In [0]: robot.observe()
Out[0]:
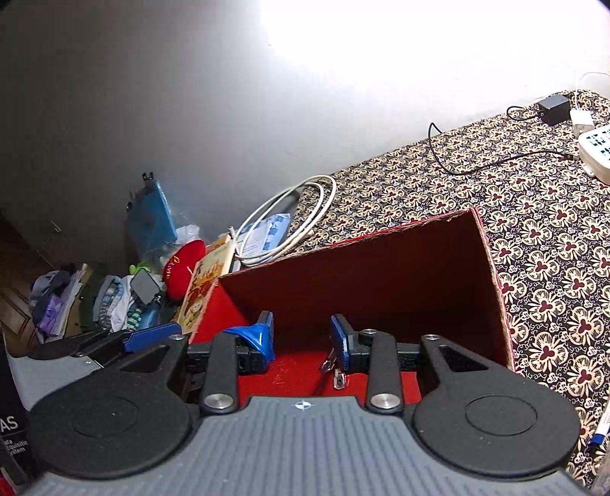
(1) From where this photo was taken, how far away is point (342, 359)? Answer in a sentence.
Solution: From the viewpoint of this photo, point (342, 359) is 9.3 centimetres away.
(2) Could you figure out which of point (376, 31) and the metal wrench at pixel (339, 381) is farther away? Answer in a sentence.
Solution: From the camera's viewpoint, the farther of point (376, 31) and the metal wrench at pixel (339, 381) is point (376, 31).
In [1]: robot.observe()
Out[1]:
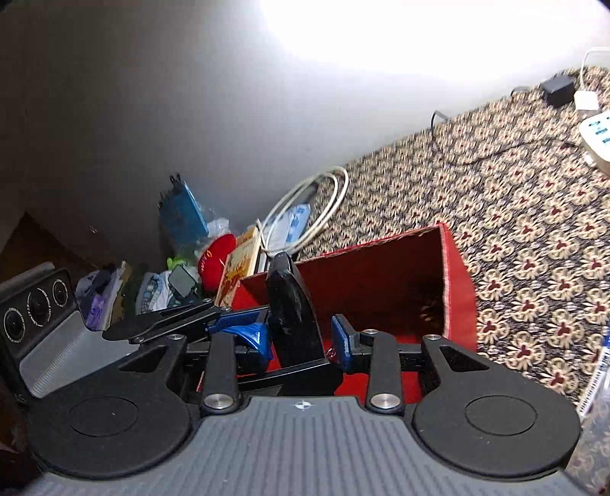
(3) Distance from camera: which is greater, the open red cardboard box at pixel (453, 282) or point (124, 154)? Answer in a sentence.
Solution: Of the open red cardboard box at pixel (453, 282) and point (124, 154), the one farther from the camera is point (124, 154).
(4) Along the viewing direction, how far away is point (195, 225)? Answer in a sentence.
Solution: Relative to the camera, point (195, 225) sits at a depth of 82.5 centimetres.
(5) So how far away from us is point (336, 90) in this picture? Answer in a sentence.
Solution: The photo places point (336, 90) at a depth of 50.1 centimetres.
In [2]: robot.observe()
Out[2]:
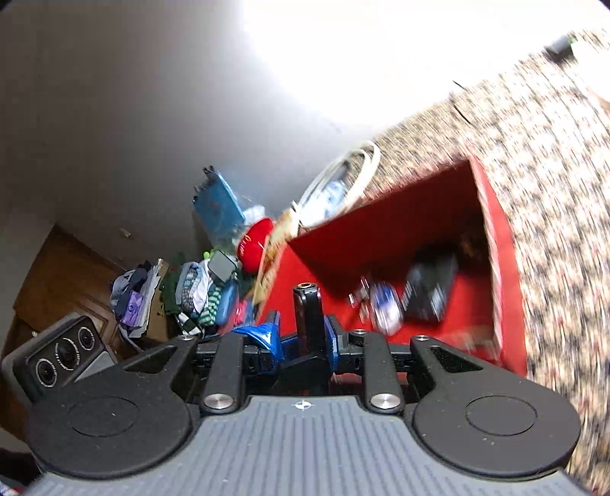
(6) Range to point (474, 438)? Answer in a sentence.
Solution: Looking through the camera, point (474, 438) is about 3.9 centimetres away.
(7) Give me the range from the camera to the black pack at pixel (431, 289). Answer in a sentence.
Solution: From the lens, the black pack at pixel (431, 289) is about 29.6 centimetres away.
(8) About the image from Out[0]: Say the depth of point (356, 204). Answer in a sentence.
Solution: Point (356, 204) is at a depth of 48.8 centimetres.
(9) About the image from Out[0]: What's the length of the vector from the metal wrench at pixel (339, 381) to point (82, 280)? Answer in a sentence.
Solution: Measured in 3D, the distance from the metal wrench at pixel (339, 381) to point (82, 280) is 103.2 centimetres.
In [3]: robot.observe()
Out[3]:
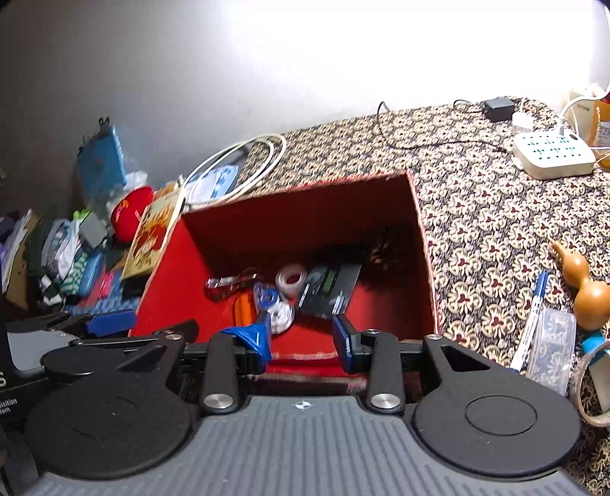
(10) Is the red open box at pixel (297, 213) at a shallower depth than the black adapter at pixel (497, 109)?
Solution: yes
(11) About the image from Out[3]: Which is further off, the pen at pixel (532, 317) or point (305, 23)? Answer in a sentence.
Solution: Checking the pen at pixel (532, 317) against point (305, 23), the farther from the camera turns out to be point (305, 23).
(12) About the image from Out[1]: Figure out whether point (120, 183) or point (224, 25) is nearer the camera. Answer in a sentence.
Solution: Between point (224, 25) and point (120, 183), the one that comes first in depth is point (224, 25).
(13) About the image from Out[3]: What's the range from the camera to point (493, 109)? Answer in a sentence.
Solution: From the lens, point (493, 109) is about 41.4 centimetres away.
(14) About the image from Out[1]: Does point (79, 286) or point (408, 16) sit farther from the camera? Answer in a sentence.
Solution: Between point (79, 286) and point (408, 16), the one lying at greater depth is point (79, 286).
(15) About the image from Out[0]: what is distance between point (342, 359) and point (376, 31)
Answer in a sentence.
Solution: The real-world distance between point (342, 359) and point (376, 31) is approximately 52.3 centimetres.
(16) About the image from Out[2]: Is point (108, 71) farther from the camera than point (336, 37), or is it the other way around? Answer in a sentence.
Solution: Between point (108, 71) and point (336, 37), the one lying at greater depth is point (108, 71).
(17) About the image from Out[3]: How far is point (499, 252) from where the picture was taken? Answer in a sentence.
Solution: Point (499, 252) has a depth from the camera of 29.0 centimetres.
